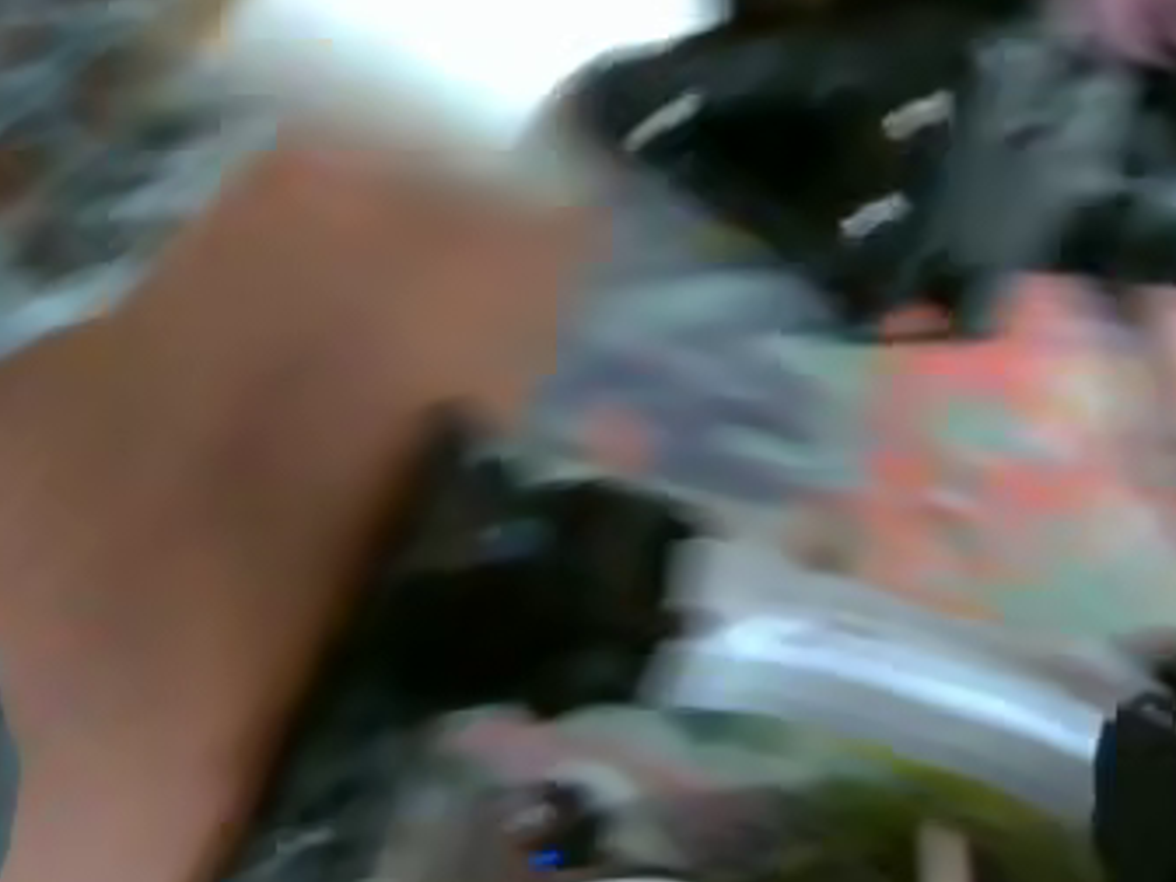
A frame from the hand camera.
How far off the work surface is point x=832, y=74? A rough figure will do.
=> It's 13 inches up.
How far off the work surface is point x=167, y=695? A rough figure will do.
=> It's 0 inches up.
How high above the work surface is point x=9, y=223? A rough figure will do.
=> It's 0 inches up.
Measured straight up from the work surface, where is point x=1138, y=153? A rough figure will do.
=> Its height is 15 inches.
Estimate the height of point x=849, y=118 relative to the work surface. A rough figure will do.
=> It's 13 inches up.
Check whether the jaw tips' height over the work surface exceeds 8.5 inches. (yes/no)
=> yes
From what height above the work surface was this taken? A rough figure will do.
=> The camera is at 14 inches.
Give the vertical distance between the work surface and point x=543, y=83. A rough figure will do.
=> Its height is 11 inches.
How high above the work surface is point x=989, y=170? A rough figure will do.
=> Its height is 13 inches.
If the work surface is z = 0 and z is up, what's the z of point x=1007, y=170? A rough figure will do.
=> It's 14 inches up.
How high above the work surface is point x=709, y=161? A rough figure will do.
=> Its height is 12 inches.
